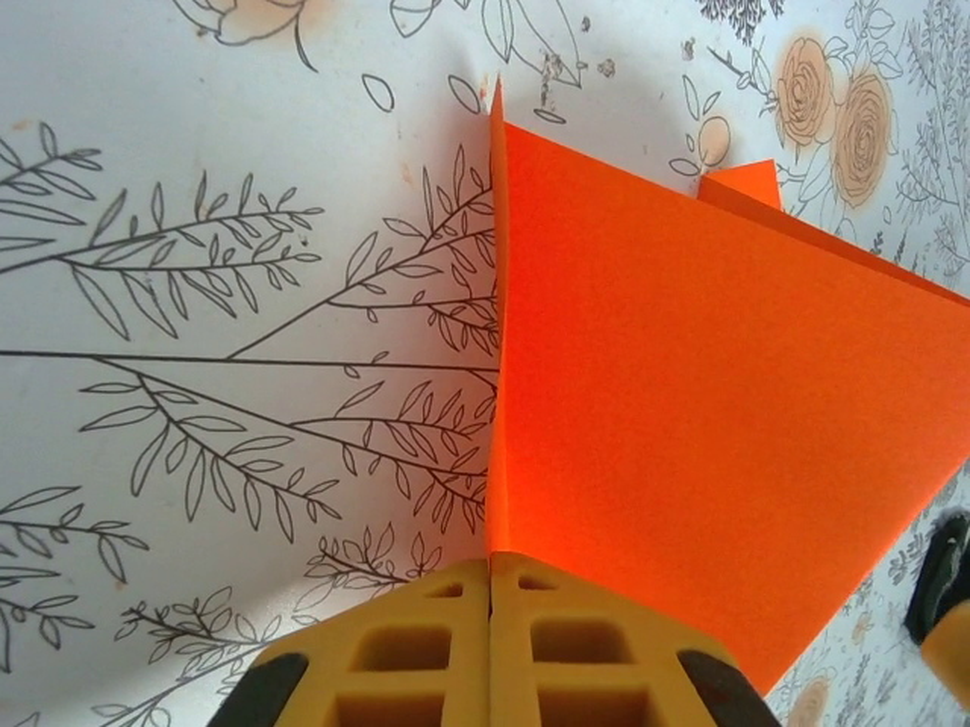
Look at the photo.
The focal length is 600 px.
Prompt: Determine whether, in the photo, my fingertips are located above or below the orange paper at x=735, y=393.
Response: Below

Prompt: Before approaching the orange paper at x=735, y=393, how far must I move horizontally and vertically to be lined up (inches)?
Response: Right 1.8 inches, up 0.8 inches

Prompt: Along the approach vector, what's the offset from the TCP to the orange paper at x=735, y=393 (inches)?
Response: 1.1 inches

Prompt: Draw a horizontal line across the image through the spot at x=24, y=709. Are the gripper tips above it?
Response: Yes

